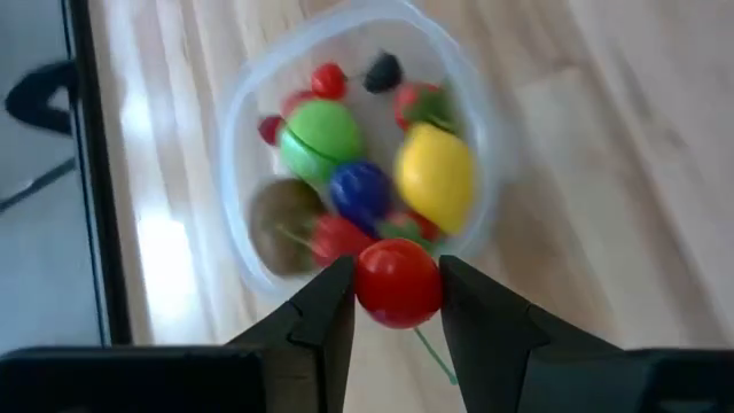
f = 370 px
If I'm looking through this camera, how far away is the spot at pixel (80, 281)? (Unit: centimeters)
35.1 centimeters
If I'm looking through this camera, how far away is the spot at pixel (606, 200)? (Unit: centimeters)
19.6 centimeters
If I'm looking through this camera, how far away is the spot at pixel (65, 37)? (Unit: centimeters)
37.8 centimeters
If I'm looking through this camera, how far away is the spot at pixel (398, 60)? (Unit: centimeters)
25.2 centimeters
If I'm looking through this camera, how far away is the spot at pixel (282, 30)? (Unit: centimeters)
29.2 centimeters
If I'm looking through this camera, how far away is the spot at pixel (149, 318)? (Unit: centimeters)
31.6 centimeters
